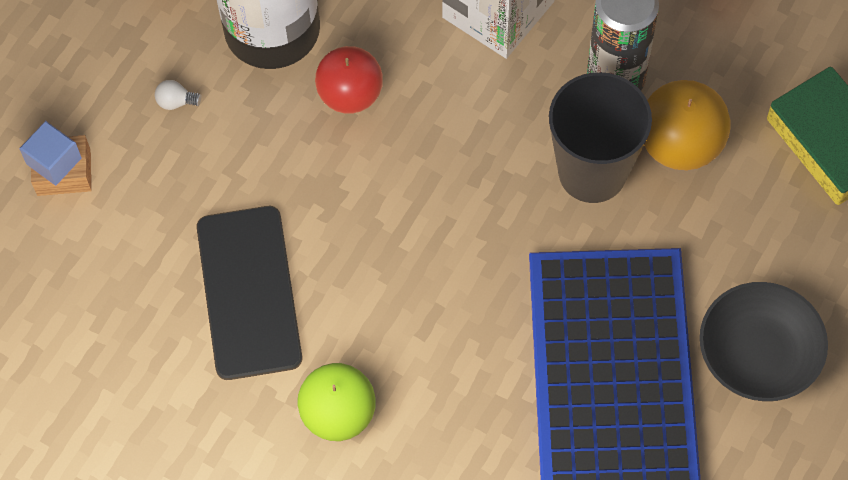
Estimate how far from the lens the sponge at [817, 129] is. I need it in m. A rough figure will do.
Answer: About 1.7 m.
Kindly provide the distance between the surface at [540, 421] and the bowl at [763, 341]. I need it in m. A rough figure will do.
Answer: About 0.2 m.
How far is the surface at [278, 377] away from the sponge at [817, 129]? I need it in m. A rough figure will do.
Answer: About 0.5 m.
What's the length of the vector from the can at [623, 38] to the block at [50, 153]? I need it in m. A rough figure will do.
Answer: About 0.5 m.
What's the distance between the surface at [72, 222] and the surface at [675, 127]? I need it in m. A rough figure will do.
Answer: About 0.5 m.
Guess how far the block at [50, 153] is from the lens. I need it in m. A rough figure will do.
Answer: About 1.7 m.
